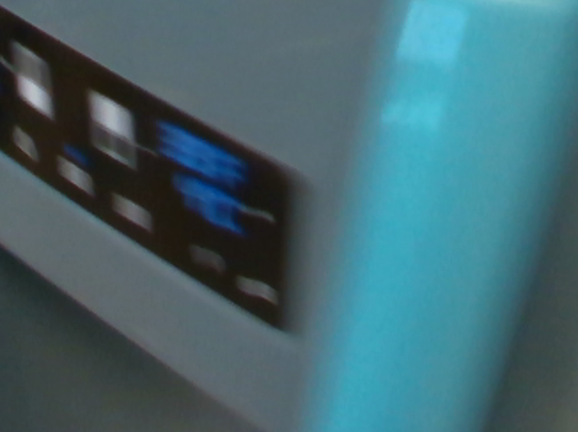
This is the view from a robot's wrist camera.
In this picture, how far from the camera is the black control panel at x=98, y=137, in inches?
I'd estimate 6.7 inches.
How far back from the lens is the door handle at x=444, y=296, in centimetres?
Close to 11.5 centimetres.
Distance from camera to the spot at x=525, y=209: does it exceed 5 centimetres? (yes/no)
Yes.
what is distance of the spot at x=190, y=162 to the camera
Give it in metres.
Around 0.157 metres.
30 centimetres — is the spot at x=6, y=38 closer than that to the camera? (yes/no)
Yes.
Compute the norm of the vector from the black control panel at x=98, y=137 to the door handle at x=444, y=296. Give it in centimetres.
Roughly 7.5 centimetres.
